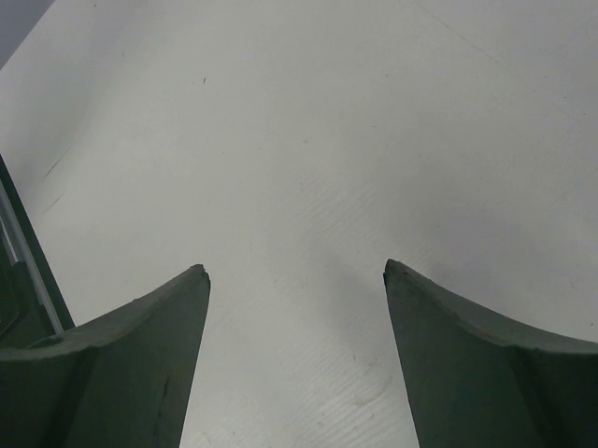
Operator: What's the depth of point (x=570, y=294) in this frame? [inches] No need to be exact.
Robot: The estimated depth of point (x=570, y=294) from the camera is 9 inches.
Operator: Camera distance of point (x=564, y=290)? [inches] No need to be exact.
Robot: In this image, the depth of point (x=564, y=290) is roughly 9 inches.
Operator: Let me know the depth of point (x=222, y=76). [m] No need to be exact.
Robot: The camera sees point (x=222, y=76) at a depth of 0.36 meters.
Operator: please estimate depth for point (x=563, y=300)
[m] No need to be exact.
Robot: The camera sees point (x=563, y=300) at a depth of 0.22 meters.
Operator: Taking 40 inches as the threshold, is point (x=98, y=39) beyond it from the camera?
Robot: no
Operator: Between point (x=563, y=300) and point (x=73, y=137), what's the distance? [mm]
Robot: The vector from point (x=563, y=300) to point (x=73, y=137) has a length of 501 millimeters.
